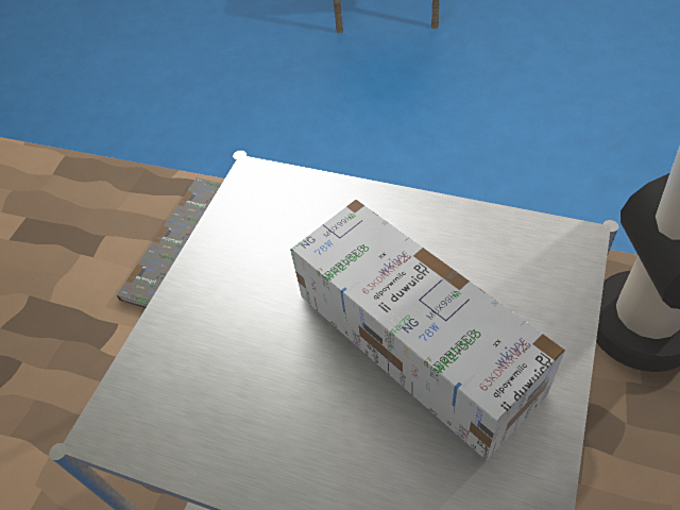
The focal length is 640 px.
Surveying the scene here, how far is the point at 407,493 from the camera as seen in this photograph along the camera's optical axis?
0.429 m

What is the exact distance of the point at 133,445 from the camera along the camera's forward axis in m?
0.466

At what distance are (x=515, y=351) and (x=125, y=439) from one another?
0.939 ft

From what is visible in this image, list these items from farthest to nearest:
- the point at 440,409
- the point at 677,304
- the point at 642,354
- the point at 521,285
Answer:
1. the point at 642,354
2. the point at 677,304
3. the point at 521,285
4. the point at 440,409

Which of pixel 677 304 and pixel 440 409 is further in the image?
pixel 677 304

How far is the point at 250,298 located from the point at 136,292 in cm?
40.8

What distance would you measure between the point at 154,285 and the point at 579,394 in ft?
2.016

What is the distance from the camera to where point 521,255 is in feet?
1.772

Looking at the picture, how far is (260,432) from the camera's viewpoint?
1.521 ft

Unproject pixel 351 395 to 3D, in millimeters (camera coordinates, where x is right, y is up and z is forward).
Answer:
(8, -105, 475)

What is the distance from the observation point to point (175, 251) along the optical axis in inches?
36.55

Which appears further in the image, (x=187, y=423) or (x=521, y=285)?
(x=521, y=285)

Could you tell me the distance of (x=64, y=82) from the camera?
2.529 m

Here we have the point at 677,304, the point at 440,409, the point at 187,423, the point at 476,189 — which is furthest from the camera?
the point at 476,189

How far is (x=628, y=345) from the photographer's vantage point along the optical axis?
29.61 inches

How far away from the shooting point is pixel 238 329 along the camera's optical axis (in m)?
0.519

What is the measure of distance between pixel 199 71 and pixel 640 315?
6.968 ft

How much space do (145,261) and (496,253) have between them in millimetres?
560

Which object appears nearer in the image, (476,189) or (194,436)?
(194,436)

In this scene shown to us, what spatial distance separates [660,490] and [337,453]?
0.432 meters

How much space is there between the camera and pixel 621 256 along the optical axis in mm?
873

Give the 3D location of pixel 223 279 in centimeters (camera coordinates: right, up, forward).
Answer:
(-10.0, -2.2, 55.1)

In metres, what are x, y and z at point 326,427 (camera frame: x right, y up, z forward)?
(-0.010, -0.125, 0.462)
